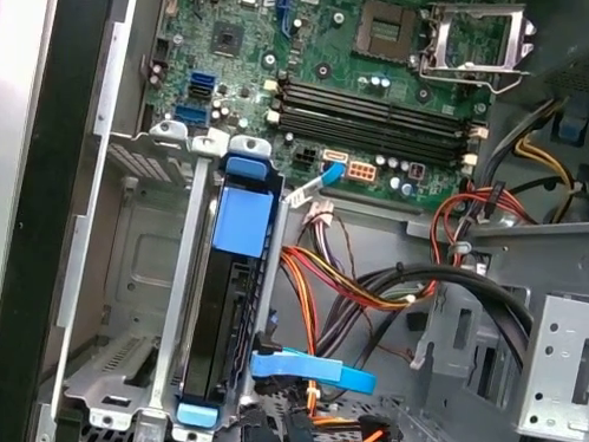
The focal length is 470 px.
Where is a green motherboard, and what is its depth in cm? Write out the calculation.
Pixel: (226, 31)
Endpoints: (159, 32), (490, 100)
Size in pixels = √((490 − 159)² + (100 − 32)²) = 338 px
Real size ≈ 25.2 cm
Depth = focal length × real size / size in pixels = 470 × 25.2 / 338 = 35.0 cm
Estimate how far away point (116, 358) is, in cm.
27.6
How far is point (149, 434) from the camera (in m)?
0.205
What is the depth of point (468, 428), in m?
0.299
